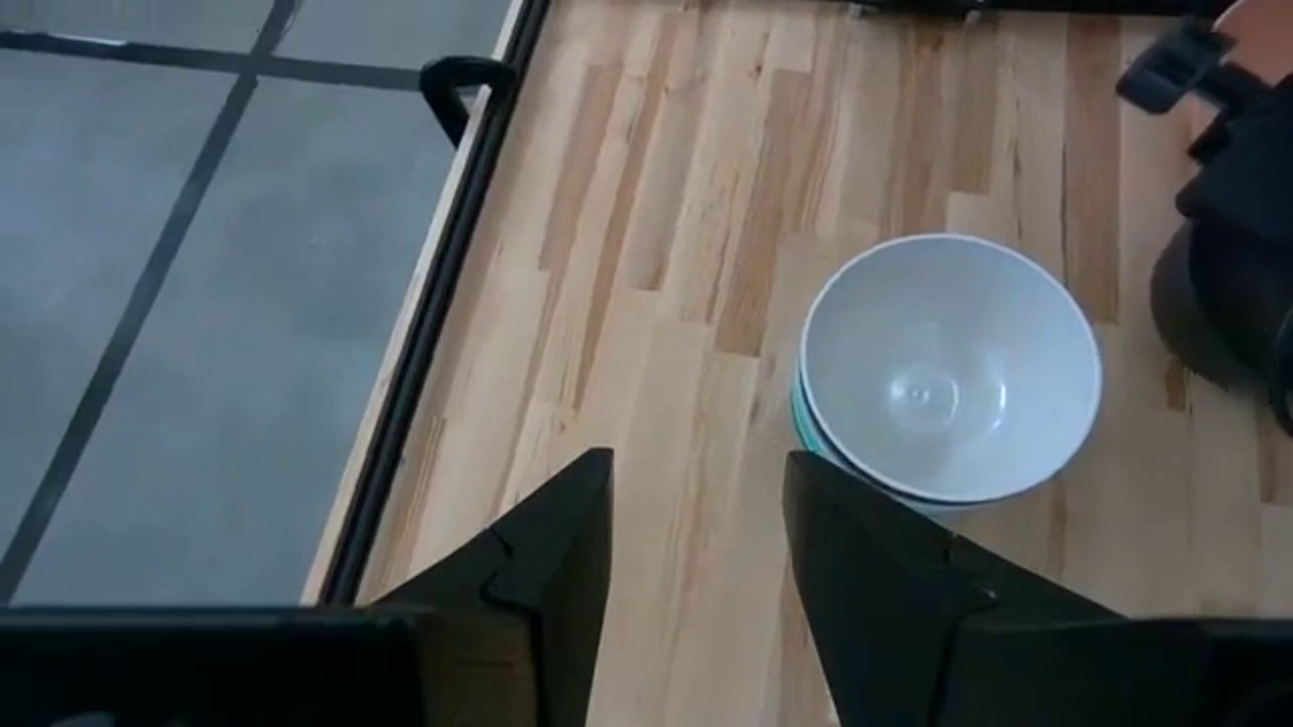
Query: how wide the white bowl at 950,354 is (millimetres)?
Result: 149 mm
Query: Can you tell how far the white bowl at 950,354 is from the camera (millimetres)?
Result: 384 mm
